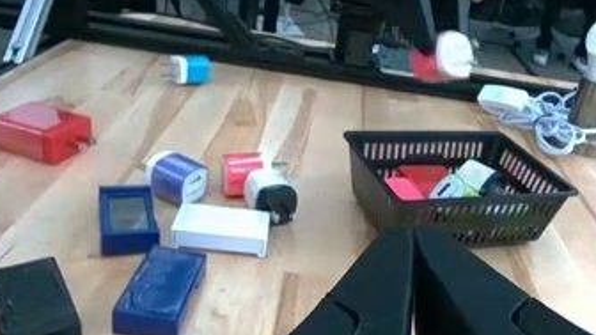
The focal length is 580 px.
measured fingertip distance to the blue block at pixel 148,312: 0.236 m.
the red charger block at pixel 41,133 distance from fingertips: 0.420 m.
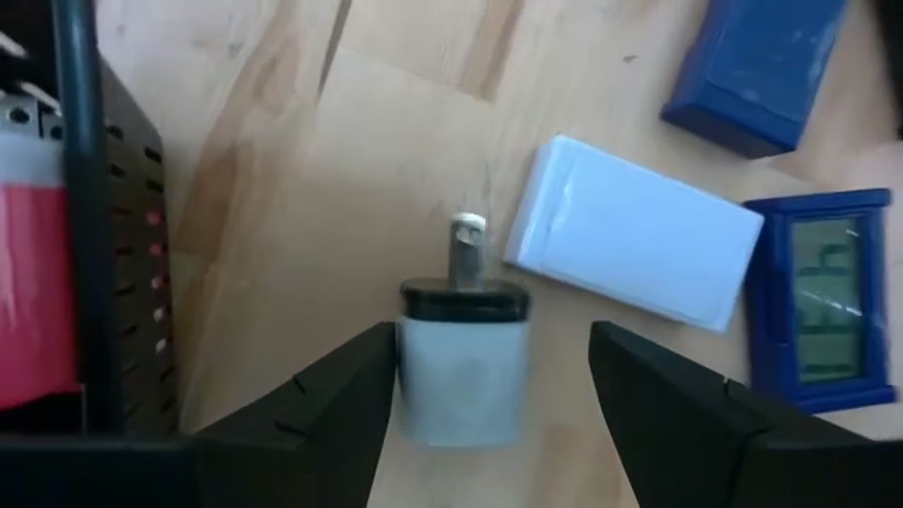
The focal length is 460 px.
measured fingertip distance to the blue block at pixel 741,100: 0.089 m.
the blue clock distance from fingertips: 0.094 m.
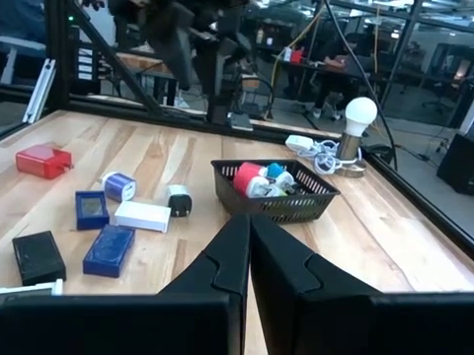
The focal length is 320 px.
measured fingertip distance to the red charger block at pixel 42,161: 0.422 m.
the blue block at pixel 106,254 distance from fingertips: 0.242 m.
